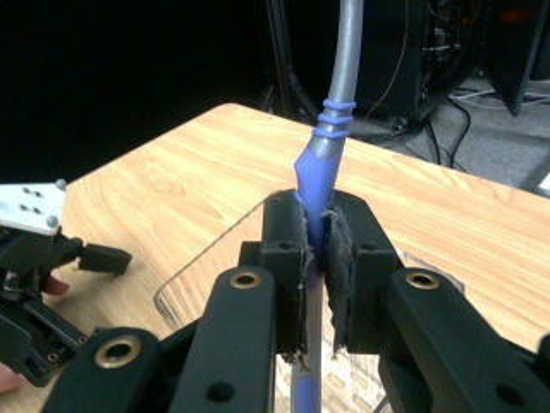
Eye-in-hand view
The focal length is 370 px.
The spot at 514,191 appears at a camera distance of 13.5 inches.
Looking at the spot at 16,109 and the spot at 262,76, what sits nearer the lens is the spot at 16,109.
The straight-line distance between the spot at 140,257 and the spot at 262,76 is 49.3 inches.
